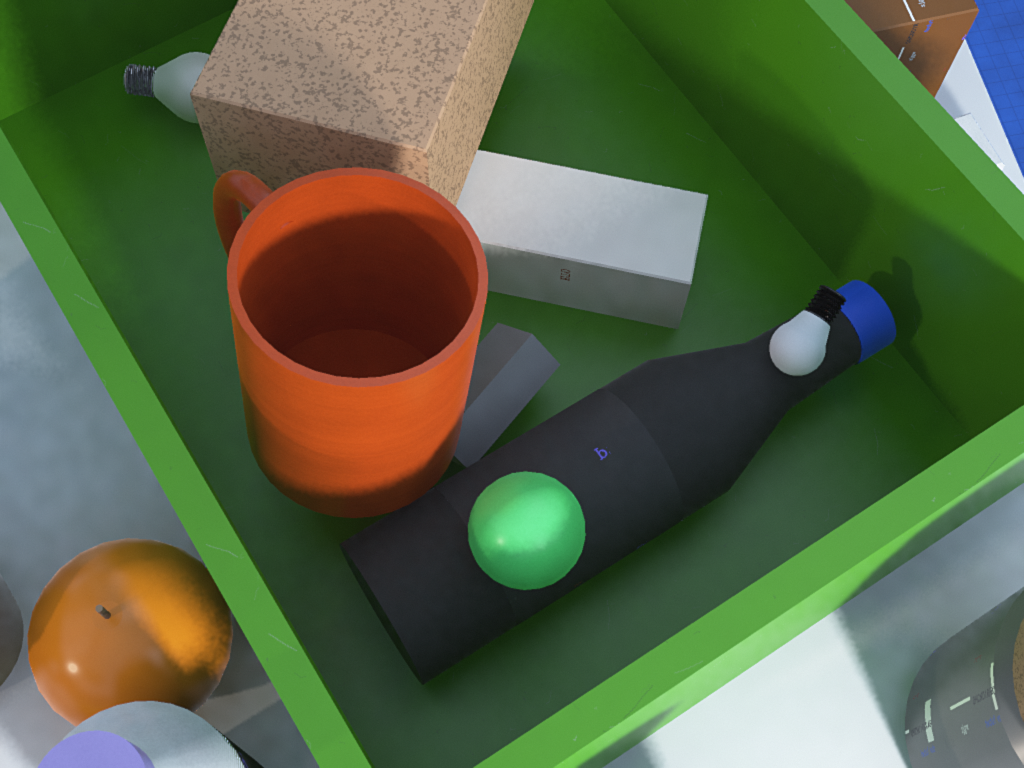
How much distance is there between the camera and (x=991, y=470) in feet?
1.35

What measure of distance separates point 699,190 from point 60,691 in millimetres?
339

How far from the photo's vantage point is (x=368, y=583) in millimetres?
452

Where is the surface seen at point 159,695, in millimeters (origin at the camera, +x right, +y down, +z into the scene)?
(-121, 107, 446)

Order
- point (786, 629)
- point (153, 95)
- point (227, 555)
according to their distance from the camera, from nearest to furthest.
point (227, 555)
point (786, 629)
point (153, 95)

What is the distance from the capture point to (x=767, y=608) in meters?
0.39

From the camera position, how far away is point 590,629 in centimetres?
50.7

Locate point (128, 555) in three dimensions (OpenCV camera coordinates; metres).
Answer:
(-0.135, 0.060, 0.459)

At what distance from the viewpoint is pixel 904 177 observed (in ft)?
1.60

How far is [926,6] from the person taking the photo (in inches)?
21.04

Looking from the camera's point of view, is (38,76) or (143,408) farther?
(38,76)

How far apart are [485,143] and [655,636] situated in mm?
237

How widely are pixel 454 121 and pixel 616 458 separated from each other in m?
0.14

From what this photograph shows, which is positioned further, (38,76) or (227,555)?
(38,76)

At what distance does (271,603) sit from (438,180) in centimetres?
17.6

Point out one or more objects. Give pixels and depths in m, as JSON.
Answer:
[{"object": "mug", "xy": [351, 314], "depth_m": 0.497}, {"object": "ball", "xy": [526, 530], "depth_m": 0.422}]

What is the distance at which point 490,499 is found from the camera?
431mm

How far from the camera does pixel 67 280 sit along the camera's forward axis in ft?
1.42
